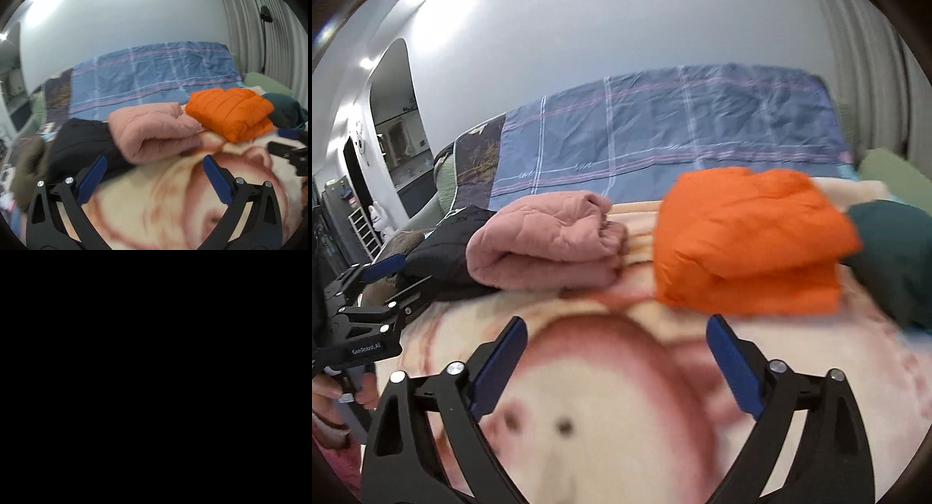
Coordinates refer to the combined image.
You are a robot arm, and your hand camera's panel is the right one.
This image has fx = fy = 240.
Input: So how far away from us is the black padded garment at pixel (x=443, y=256) in this picture, in cm? A rough figure will do. Leave out the unit.
Output: 32
Input: From the camera's point of view, is the cream blanket at pixel (x=607, y=446) or the orange puffer jacket at pixel (x=750, y=237) farther away?
Output: orange puffer jacket
Input: I want to know how far the pink quilted garment at pixel (x=549, y=244) is from the camera. (Unit: cm) A rough figure will do. Leave out the unit.
Output: 29
Input: Check whether the distance from the camera to the spot at (x=795, y=214) exceeds 7 cm.
Output: yes
Input: Estimate the real-world distance between the cream blanket at pixel (x=607, y=446) and the orange puffer jacket at pixel (x=750, y=237). (Unit: cm) A rough figure will do. Leave out the unit.
Output: 22
Input: I wonder if the spot at (x=554, y=112) is further away from the camera than the spot at (x=430, y=278).
Output: yes
